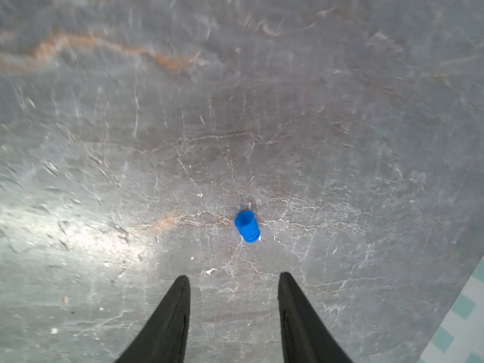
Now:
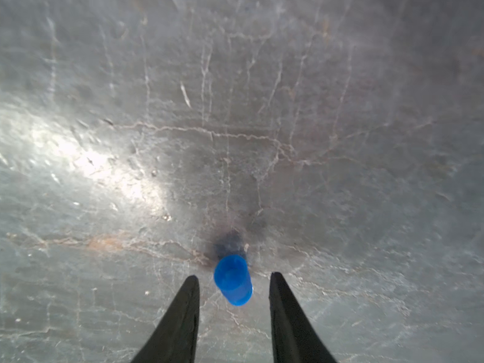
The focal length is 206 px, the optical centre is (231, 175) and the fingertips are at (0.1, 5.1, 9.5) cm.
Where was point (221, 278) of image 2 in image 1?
[241, 227]
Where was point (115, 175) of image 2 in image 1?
[168, 173]
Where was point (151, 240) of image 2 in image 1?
[191, 213]
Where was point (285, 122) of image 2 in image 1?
[253, 123]
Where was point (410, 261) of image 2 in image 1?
[348, 192]
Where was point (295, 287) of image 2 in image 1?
[286, 229]
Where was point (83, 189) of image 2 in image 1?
[150, 186]
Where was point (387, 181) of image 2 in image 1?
[315, 144]
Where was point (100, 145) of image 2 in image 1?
[160, 156]
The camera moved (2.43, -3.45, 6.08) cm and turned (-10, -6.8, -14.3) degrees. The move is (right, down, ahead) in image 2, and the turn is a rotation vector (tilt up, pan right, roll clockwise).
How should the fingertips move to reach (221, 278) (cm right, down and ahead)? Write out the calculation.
In image 1: (241, 227)
Lens distortion: small
With the camera's turn undone = (241, 227) rotated by (10, 6.8, 14.3) degrees = (256, 194)
Shift in y = 194 - 278 = -84 px
Pixels from centre = 194 - 175 = 19 px
Depth = (focal length · move down - pixels from centre · move ahead) / shift = (206 · (-3.45) - 19 · 6.08) / (-84) = (-710.7 - 115.52) / (-84) = -826.22 / (-84) = 9.8 cm
Right of the camera ≈ -0.5 cm
Down from the camera ≈ 4.6 cm
Offset = (right, down, depth) - fingertips = (-0.5, 4.6, 9.8) - (0.1, 5.1, 9.5) = (-0.6, -0.5, 0.3) cm
Would closing now pinch that exact spot? yes
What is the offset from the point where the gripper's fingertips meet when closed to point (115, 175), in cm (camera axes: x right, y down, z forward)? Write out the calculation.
In image 1: (168, 173)
Lens distortion: small
With the camera's turn undone = (168, 173) rotated by (10, 6.8, 14.3) degrees = (199, 125)
Shift in x = 199 - 115 = 84 px
Pixels from centre = 199 - 231 = -32 px
Depth = (focal length · move right - pixels from centre · move ahead) / shift = (206 · 2.43 - (-32) · 6.08) / 84 = (500.58 - (-194.56)) / 84 = 695.14 / 84 = 8.3 cm
Right of the camera = (x - centre x) · depth / focal length = (115 - 231) · 8.3 / 206 = -4.7 cm
Down from the camera = (y - centre y) · depth / focal length = (175 - 175) · 8.3 / 206 = 0.0 cm
Offset = (right, down, depth) - fingertips = (-4.7, 0.0, 8.3) - (0.1, 5.1, 9.5) = (-4.8, -5.1, -1.2) cm
Would closing now pinch that exact spot? no
